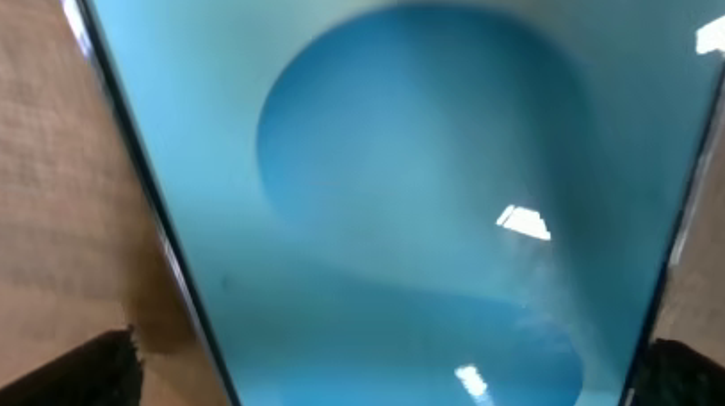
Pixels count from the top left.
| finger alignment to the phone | Right: 0.3 cm, up: 5.7 cm |
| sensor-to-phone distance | 6.7 cm |
